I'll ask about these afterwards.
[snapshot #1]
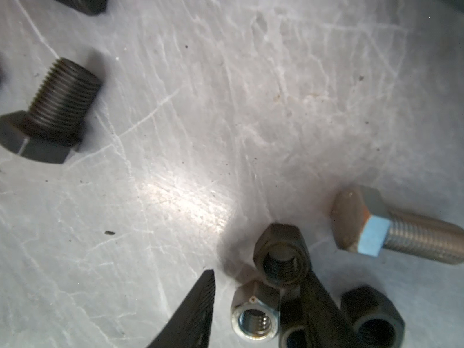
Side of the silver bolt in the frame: right.
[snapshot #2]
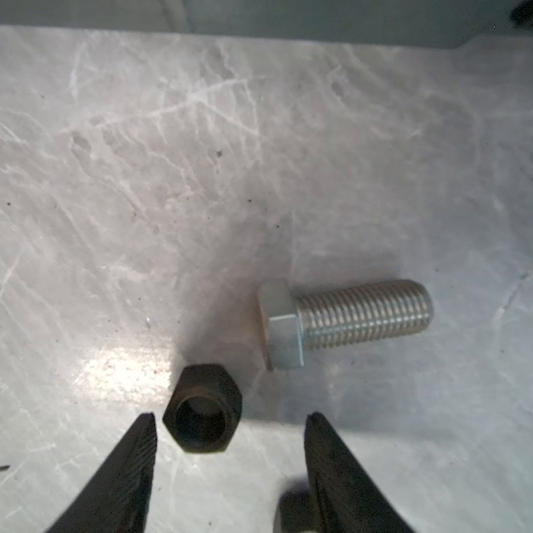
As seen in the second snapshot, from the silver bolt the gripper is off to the left.
